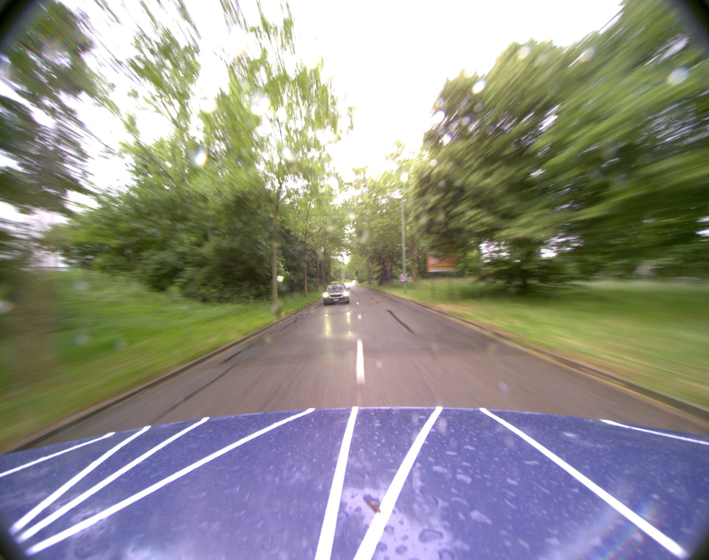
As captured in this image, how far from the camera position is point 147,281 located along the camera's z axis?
1562cm

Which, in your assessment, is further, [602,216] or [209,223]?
[209,223]

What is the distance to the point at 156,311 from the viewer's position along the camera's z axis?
37.3ft

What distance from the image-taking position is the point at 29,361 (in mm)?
3640

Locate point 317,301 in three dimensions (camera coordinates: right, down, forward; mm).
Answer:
(-3409, 1646, 22283)

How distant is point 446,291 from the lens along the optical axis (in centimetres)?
2085

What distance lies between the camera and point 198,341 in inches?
285

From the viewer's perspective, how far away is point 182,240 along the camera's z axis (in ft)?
53.5

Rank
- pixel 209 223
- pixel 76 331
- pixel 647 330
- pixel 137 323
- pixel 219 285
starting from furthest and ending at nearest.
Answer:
pixel 209 223 > pixel 219 285 > pixel 137 323 > pixel 76 331 > pixel 647 330

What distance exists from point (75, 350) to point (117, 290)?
10.2 metres

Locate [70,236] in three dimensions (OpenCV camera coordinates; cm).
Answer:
(-1866, -302, 1625)

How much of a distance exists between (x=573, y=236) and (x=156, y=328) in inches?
537

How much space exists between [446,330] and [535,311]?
12.8ft

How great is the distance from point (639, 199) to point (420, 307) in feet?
33.0

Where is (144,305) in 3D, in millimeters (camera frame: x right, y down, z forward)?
(-10795, 1131, 12693)

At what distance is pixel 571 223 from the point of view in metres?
7.60

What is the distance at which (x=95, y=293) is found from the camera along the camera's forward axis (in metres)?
12.4

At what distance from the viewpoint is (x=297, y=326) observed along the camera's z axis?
33.0 feet

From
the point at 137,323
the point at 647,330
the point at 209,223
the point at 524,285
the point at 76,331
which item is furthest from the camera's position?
the point at 209,223

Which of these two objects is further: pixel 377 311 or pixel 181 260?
pixel 181 260

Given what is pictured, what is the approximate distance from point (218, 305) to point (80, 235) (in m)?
11.6

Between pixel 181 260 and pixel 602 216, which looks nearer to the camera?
pixel 602 216

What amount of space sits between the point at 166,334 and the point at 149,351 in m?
1.93
